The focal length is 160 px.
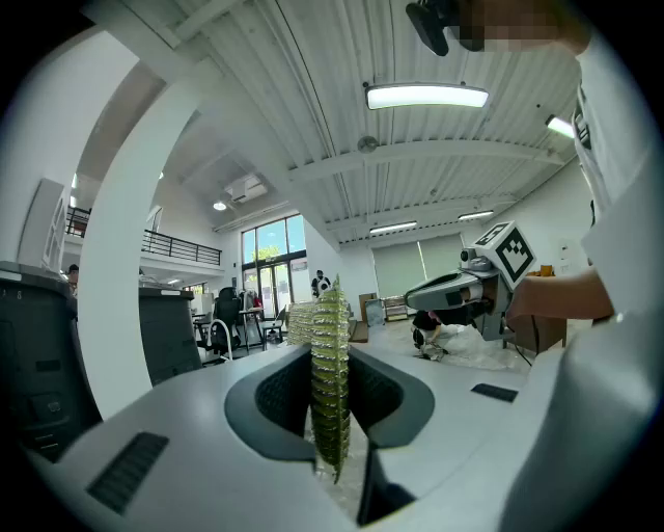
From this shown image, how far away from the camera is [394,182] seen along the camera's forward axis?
2332mm

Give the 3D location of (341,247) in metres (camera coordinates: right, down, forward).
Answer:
(0.474, -0.623, 5.227)

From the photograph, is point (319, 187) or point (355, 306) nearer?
point (319, 187)

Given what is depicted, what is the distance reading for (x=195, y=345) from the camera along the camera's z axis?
739 millimetres

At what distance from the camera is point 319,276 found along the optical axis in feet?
14.145

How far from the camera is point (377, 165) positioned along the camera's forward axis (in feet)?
6.334

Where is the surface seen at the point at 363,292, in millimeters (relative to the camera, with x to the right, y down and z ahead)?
(1146, 841, 4886)

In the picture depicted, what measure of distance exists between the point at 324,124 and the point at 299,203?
1212 millimetres

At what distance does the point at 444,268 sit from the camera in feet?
14.418

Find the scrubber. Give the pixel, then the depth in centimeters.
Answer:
[329,384], 8.3 centimeters

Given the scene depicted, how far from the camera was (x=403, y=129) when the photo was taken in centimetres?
135.4

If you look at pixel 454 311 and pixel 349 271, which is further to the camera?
pixel 349 271

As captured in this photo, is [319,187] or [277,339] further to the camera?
[277,339]

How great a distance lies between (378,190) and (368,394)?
3001mm

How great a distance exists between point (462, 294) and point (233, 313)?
7.439ft

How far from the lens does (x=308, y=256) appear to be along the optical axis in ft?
17.670

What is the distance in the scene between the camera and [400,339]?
2.847 metres

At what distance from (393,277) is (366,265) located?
0.976m
